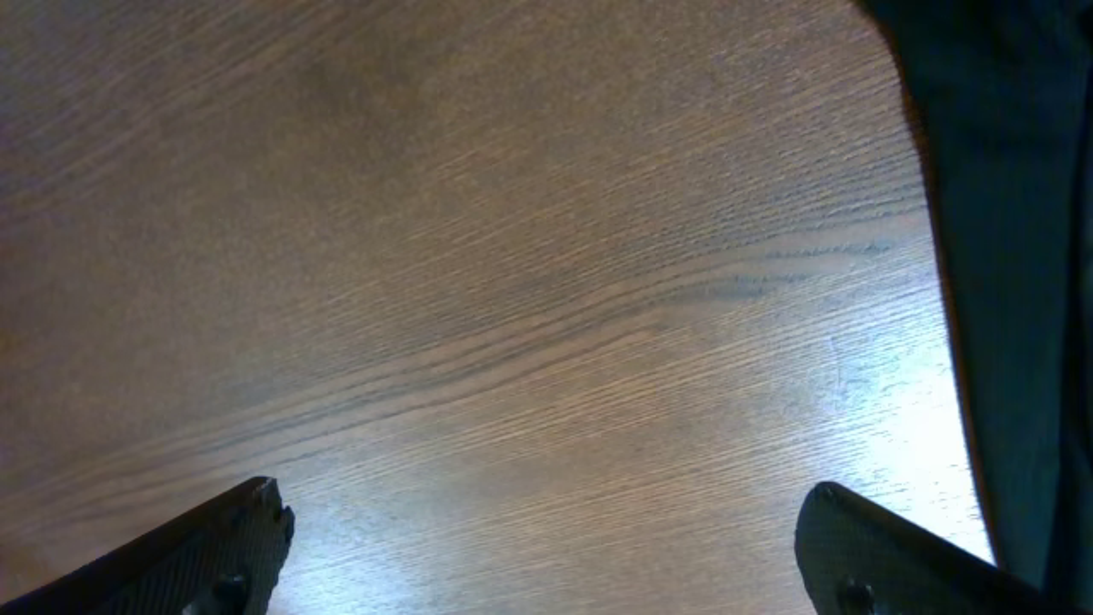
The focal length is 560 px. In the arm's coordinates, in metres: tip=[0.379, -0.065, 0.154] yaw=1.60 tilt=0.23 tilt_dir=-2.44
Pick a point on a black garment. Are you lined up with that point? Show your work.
Black garment: at (993, 53)
Going straight down, the gripper lands at: (596, 294)
Error right in the picture ≈ 0.140 m
Error up in the picture ≈ 0.096 m
Picture right, in the arm's axes = (cos(yaw), sin(yaw)) = (cos(1.60), sin(1.60)) = (-0.029, 1.000)
Picture up, in the arm's axes = (-sin(yaw), cos(yaw)) = (-1.000, -0.029)
Move = error right × picture right + error up × picture up = 0.140 × (-0.029, 1.000) + 0.096 × (-1.000, -0.029) = (-0.100, 0.137) m
Target = tip + move = (0.379, -0.065) + (-0.100, 0.137) = (0.279, 0.072) m
Distance to move = √((-0.100)² + 0.137²) = 0.170 m
Lined up (within 0.02 m)? 0.170 ≥ 0.02, so no
